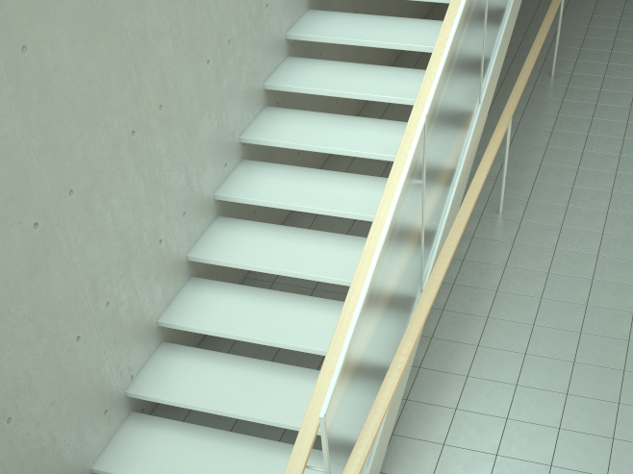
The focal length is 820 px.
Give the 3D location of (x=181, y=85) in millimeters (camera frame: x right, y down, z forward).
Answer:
(-769, -823, 5268)

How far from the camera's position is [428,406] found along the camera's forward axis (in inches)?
198

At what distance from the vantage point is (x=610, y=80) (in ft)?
29.1

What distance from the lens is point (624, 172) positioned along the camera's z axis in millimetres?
7328

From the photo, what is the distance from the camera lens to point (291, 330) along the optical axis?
4991 mm

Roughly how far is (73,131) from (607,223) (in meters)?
4.20

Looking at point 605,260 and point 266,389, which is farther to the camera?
point 605,260

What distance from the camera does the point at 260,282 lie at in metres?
6.30

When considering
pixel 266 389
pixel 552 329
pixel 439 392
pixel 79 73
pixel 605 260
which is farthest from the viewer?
pixel 605 260

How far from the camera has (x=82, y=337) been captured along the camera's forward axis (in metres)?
4.44

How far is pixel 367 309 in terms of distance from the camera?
12.6 ft

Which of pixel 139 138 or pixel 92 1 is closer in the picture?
pixel 92 1

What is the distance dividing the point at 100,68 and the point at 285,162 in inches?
100

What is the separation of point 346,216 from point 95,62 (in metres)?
1.74

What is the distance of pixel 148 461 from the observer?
457 centimetres

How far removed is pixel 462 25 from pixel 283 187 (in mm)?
1537

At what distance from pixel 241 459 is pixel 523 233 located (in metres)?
3.20

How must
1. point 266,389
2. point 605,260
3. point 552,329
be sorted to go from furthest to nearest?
1. point 605,260
2. point 552,329
3. point 266,389

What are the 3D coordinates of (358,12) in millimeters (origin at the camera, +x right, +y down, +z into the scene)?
(394, -1906, 8202)

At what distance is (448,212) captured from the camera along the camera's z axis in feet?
17.4

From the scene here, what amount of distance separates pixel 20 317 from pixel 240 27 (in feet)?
8.98

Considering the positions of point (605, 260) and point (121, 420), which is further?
point (605, 260)

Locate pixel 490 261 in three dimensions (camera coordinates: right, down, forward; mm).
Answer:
(1309, 170, 6341)
